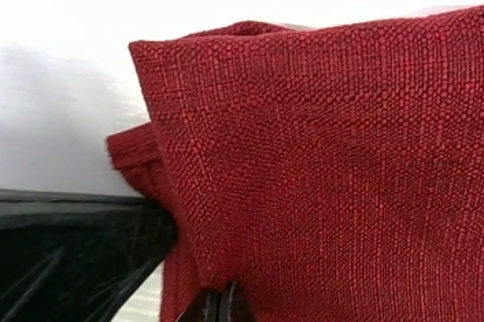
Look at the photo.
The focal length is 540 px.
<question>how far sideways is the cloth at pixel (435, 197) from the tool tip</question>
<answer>Something like 5.3 cm right.</answer>
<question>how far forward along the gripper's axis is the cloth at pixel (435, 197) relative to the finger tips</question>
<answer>1.0 cm.</answer>
